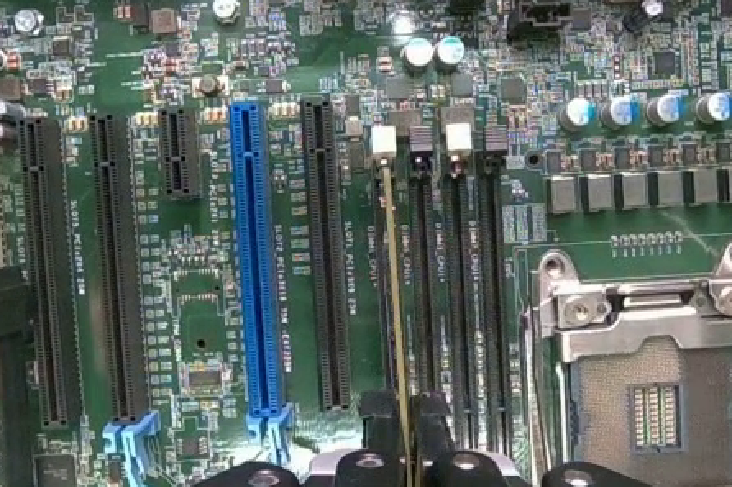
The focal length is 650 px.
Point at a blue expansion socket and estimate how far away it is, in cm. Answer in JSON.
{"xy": [269, 412], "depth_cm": 18.6}
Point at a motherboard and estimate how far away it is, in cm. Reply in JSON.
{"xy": [263, 182], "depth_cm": 18.6}
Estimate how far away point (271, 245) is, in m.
0.192
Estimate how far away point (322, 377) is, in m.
0.191
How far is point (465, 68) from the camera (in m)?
0.193
